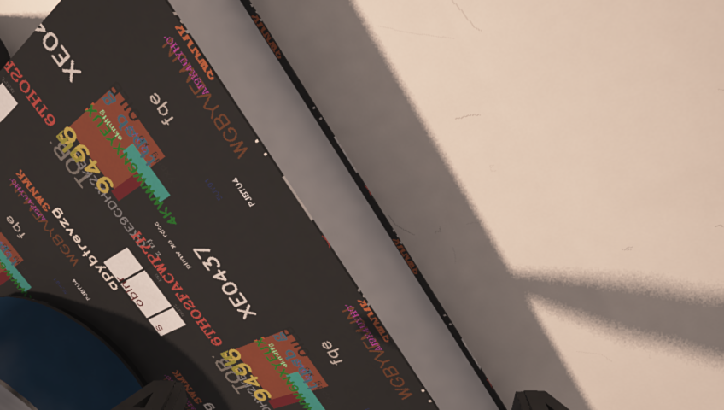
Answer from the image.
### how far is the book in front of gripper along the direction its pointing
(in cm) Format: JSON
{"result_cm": 3.6}

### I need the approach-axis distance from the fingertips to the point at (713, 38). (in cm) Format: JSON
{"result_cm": 3.6}

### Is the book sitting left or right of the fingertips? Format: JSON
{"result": "left"}

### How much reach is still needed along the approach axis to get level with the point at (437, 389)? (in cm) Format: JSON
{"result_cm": 2.4}

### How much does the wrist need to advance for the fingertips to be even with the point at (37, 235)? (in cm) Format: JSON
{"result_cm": 5.6}

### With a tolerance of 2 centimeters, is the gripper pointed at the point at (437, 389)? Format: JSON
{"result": false}

